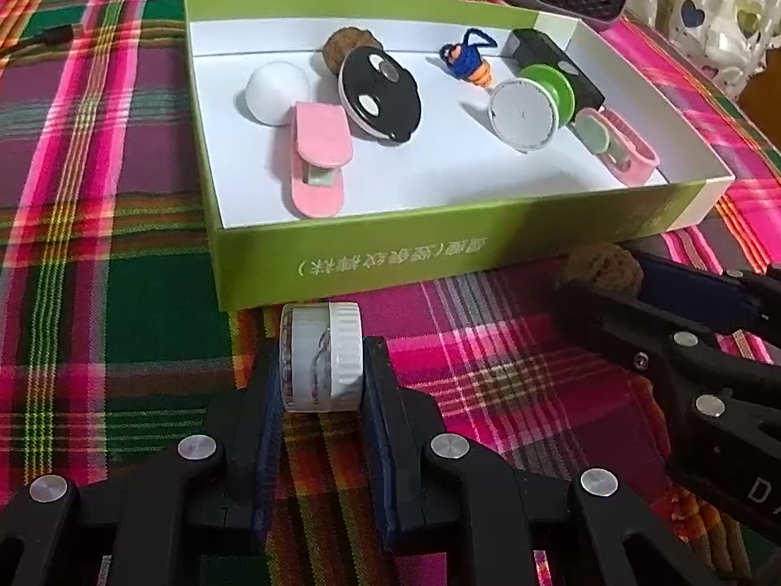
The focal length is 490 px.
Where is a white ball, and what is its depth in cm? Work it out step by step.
Location: (278, 83)
Endpoints: (253, 115), (297, 67)
Size in the image = sqrt((297 - 253)^2 + (115 - 67)^2) = 65 px
True size ≈ 2.6 cm
Depth = focal length * true size / size in the image = 490 * 2.6 / 65 = 19.6 cm
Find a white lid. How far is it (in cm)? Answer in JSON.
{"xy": [520, 109], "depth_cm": 19.7}
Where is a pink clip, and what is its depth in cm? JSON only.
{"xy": [321, 133], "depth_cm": 15.9}
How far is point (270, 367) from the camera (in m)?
0.102
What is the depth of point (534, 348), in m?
0.145
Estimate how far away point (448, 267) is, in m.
0.150
